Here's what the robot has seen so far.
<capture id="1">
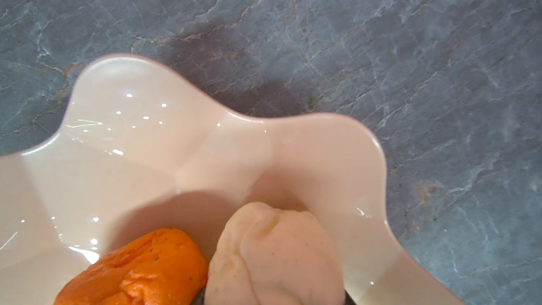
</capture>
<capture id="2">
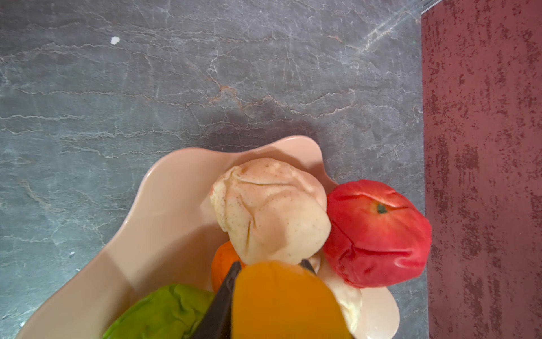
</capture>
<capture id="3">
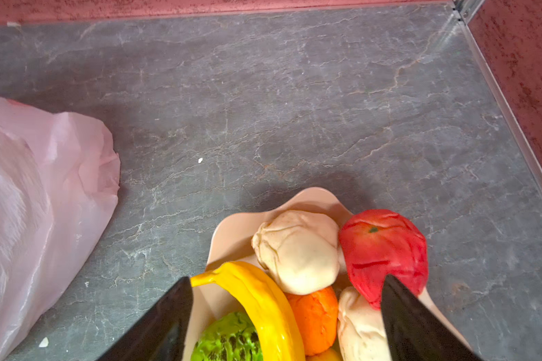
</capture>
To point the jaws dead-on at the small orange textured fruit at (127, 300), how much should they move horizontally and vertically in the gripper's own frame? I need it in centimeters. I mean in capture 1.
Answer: left: 5.2 / up: 1.4
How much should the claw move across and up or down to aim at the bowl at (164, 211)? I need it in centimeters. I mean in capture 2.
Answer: left: 6.5 / up: 0.7
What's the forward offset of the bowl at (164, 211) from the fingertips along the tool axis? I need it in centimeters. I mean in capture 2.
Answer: 3.7
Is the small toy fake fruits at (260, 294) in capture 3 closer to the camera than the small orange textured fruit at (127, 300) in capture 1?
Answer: no
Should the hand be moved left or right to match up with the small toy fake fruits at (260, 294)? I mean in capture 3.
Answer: left
